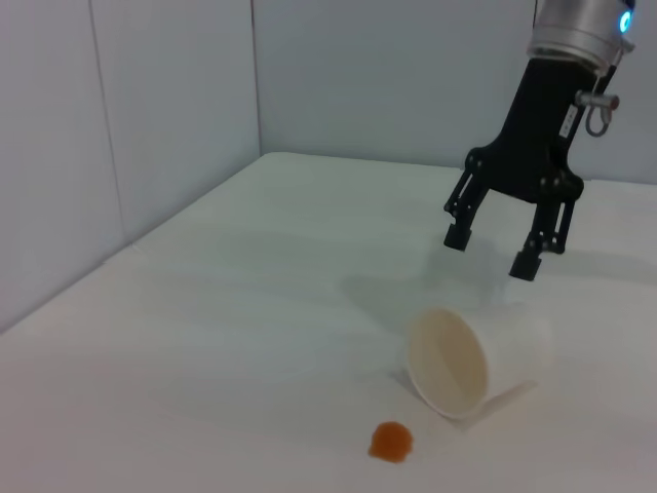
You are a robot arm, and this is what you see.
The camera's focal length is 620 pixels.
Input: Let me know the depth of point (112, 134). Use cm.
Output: approximately 61.4 cm
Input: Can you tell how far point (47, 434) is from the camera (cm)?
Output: approximately 39.2 cm
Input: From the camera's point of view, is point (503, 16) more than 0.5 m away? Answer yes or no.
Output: yes
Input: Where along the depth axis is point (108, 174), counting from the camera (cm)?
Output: approximately 61.3 cm
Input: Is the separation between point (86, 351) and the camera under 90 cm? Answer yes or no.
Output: yes
